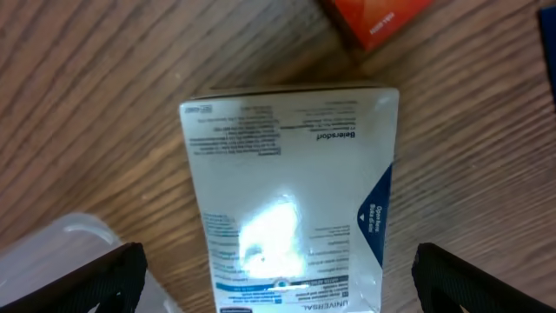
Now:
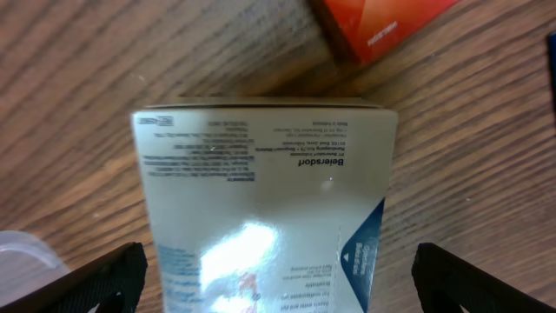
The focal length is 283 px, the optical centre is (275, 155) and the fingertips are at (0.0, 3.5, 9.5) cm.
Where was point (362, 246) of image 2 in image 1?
[375, 207]
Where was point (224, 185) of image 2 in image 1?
[256, 159]
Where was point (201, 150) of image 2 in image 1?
[236, 131]
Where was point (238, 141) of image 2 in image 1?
[266, 122]
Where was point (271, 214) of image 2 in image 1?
[296, 183]
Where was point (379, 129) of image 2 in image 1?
[382, 104]
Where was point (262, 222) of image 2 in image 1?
[288, 190]
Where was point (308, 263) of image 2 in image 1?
[329, 224]
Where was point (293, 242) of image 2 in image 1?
[316, 206]
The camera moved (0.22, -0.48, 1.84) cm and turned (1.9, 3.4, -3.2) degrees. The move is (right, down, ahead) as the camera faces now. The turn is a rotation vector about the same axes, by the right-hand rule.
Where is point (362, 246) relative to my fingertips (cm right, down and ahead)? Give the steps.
In image 1: (375, 207)
Lens distortion: small
Corrected for the turn = (375, 207) rotated by (-1.9, -3.4, 3.2) degrees = (354, 221)
Shift in y = 221 - 246 = -25 px
Pixels from centre = 221 - 155 = 66 px
Depth = (focal length * move down - pixels from centre * move ahead) / shift = (283 * (-0.48) - 66 * 1.84) / (-25) = (-135.84 - 121.44) / (-25) = -257.28 / (-25) = 10.3 cm
Right of the camera = (x - centre x) * depth / focal length = (362 - 275) * 10.3 / 283 = 3.2 cm
Down from the camera = (y - centre y) * depth / focal length = (246 - 155) * 10.3 / 283 = 3.3 cm
Offset = (right, down, depth) - fingertips = (3.2, 3.3, 10.3) - (0.0, 3.5, 9.5) = (3.2, -0.2, 0.8) cm
Is that point where the fingertips would close? maybe
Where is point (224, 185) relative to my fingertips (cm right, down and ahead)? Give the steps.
In image 1: (256, 159)
Lens distortion: small
Corrected for the turn = (256, 159) rotated by (-1.9, -3.4, 3.2) degrees = (239, 167)
Shift in y = 167 - 185 = -18 px
Pixels from centre = 167 - 155 = 12 px
Depth = (focal length * move down - pixels from centre * move ahead) / shift = (283 * (-0.48) - 12 * 1.84) / (-18) = (-135.84 - 22.08) / (-18) = -157.92 / (-18) = 8.8 cm
Right of the camera = (x - centre x) * depth / focal length = (224 - 275) * 8.8 / 283 = -1.6 cm
Down from the camera = (y - centre y) * depth / focal length = (185 - 155) * 8.8 / 283 = 0.9 cm
Offset = (right, down, depth) - fingertips = (-1.6, 0.9, 8.8) - (0.0, 3.5, 9.5) = (-1.6, -2.6, -0.7) cm
Is that point where the fingertips would close? no
